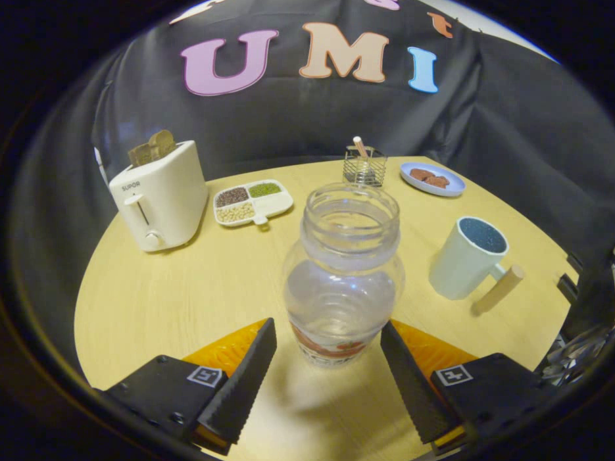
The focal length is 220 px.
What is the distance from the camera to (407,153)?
2.670 feet

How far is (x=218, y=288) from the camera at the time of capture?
257 millimetres

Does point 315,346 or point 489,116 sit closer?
point 315,346

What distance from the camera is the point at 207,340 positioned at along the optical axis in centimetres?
19.2

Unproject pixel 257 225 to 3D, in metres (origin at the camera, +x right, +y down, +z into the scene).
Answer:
(-0.086, -0.010, 0.365)

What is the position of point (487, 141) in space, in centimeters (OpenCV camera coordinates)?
(86.2, -53.8, 69.6)

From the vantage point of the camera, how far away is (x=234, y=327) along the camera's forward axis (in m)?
0.209

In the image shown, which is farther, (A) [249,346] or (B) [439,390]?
(A) [249,346]

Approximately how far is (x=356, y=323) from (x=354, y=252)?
0.144ft

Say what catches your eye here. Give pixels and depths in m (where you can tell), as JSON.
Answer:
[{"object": "pale mug", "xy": [468, 259], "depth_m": 0.192}, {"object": "clear plastic bottle", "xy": [343, 272]}, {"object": "round wooden table", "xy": [172, 298], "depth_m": 0.241}, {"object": "white toaster", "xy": [163, 196], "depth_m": 0.260}, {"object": "wooden handle", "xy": [500, 291], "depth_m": 0.159}, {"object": "wire holder", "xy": [365, 168]}]

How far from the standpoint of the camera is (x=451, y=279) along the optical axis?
21.9cm

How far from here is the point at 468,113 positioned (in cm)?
71.2

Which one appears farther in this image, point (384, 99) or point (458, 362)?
point (384, 99)

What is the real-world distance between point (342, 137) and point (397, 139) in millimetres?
254

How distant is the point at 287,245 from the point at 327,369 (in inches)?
8.09

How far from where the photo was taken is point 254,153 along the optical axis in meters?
0.649

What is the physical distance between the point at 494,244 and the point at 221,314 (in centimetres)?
35.5

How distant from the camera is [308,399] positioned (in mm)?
142
